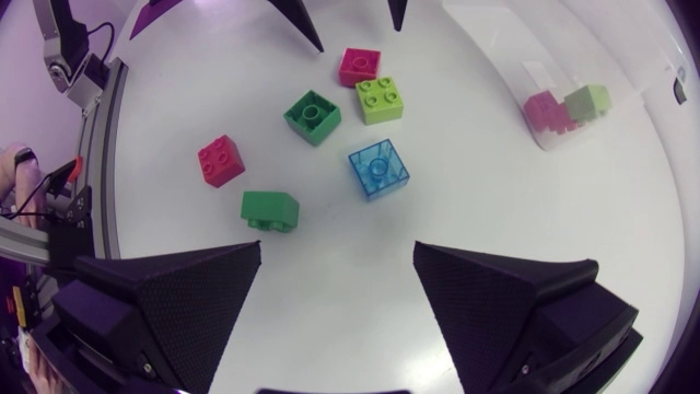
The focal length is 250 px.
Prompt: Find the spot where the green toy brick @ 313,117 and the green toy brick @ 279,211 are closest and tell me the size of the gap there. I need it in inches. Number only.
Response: 1.7

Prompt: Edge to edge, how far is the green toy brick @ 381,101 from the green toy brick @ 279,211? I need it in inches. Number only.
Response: 3.2

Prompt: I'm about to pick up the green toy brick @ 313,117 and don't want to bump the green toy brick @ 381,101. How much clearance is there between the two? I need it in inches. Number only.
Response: 0.7

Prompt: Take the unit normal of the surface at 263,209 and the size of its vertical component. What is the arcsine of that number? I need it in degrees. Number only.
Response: 90

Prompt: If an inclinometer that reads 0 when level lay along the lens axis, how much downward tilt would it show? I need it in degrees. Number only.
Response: 75

